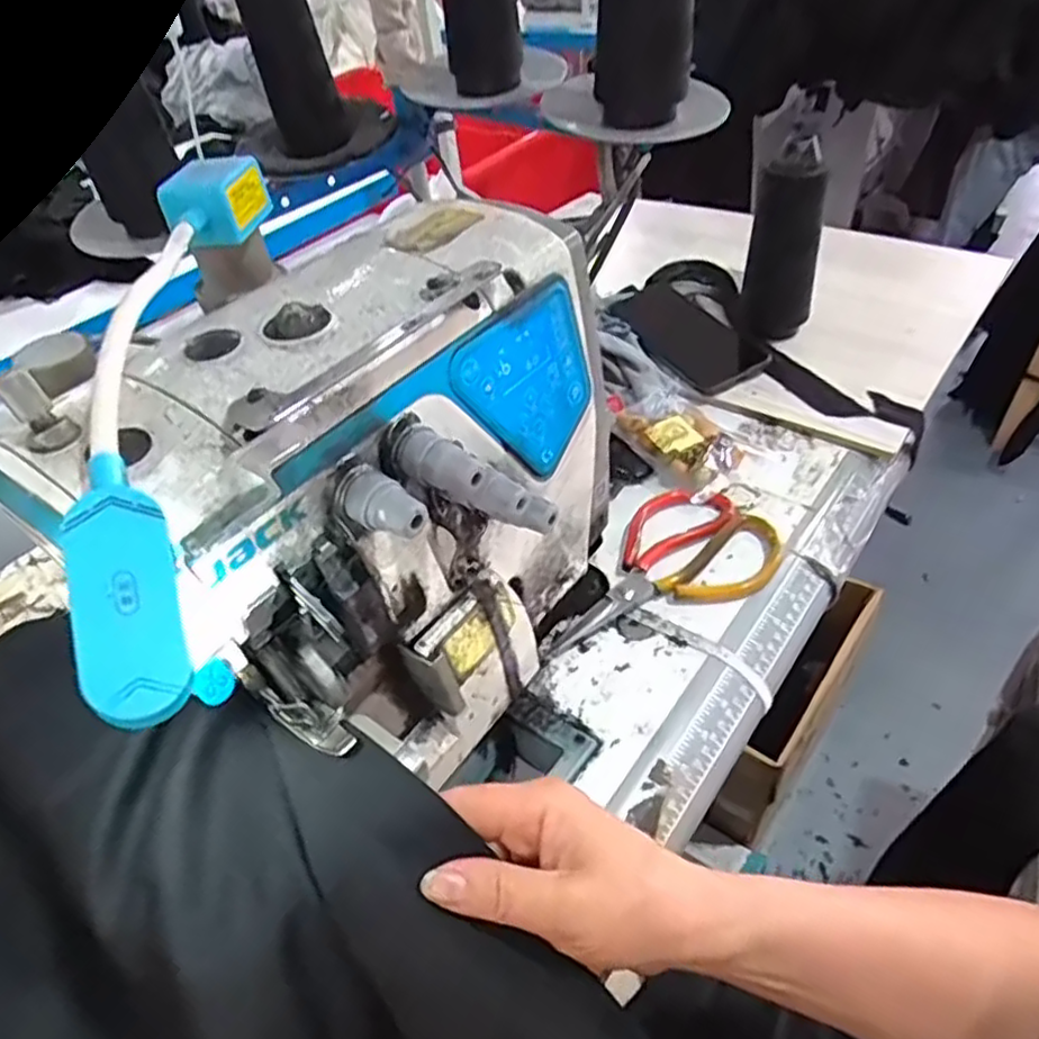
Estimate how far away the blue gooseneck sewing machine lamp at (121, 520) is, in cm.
30.9
